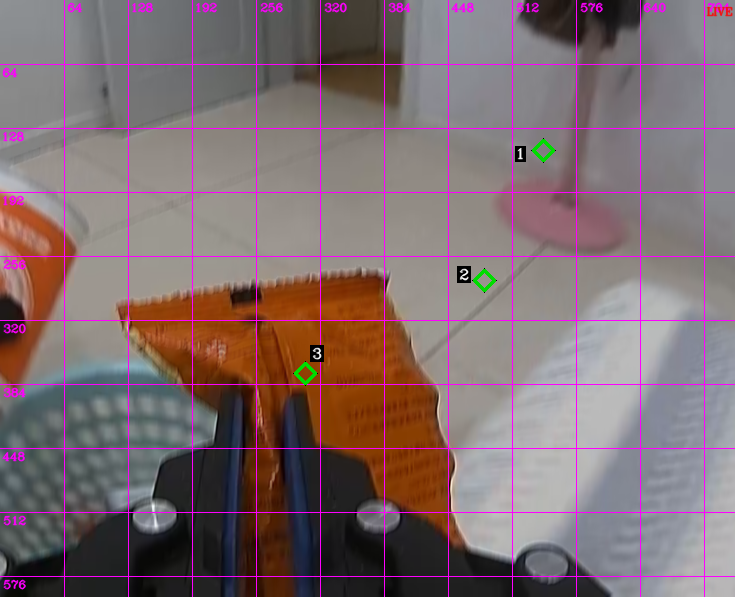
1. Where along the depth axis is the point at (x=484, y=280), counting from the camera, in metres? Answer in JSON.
{"result_m": 1.16}
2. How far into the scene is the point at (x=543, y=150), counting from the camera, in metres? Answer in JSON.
{"result_m": 1.61}
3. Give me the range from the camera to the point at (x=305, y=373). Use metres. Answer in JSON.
{"result_m": 0.12}
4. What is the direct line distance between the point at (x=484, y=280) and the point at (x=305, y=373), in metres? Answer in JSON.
{"result_m": 1.07}
